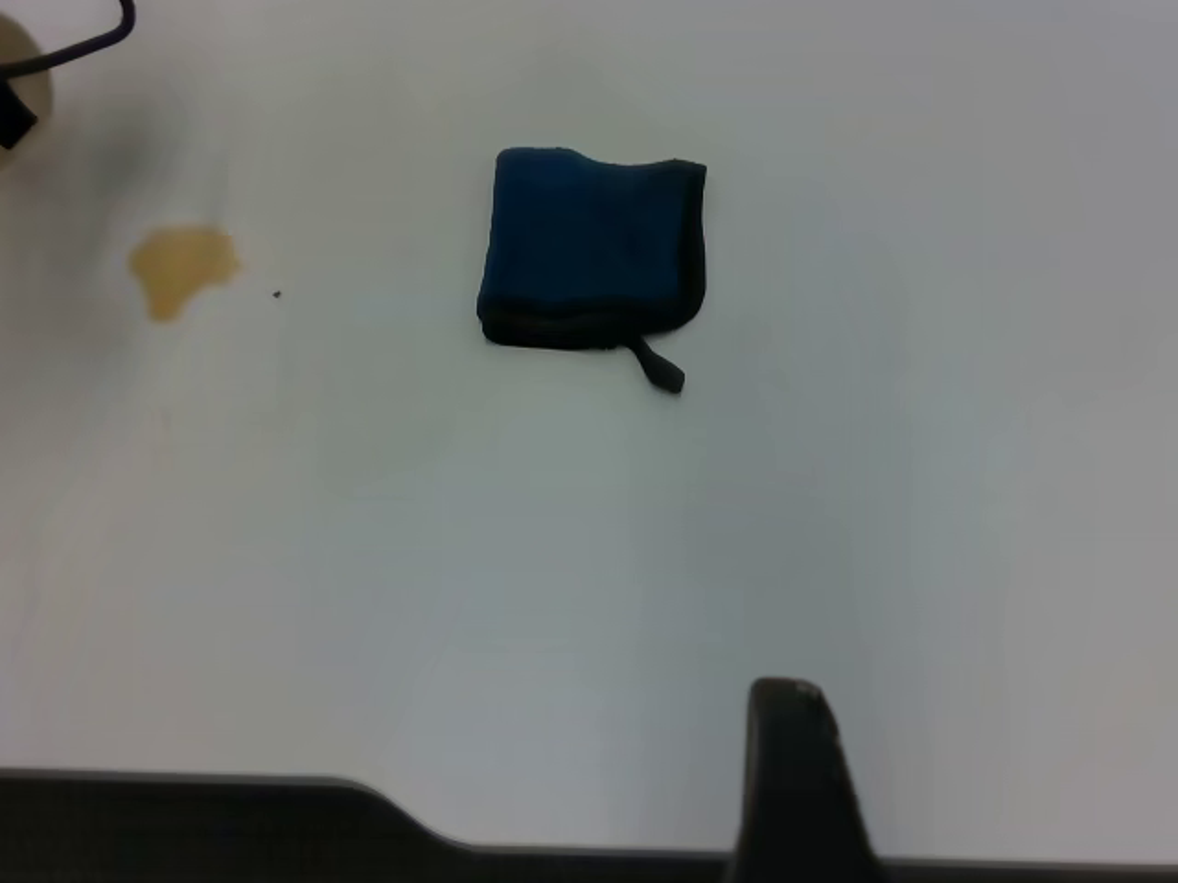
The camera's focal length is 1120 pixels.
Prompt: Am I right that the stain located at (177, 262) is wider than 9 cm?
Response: Nope

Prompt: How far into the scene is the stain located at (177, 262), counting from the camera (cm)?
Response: It's 58.4 cm away.

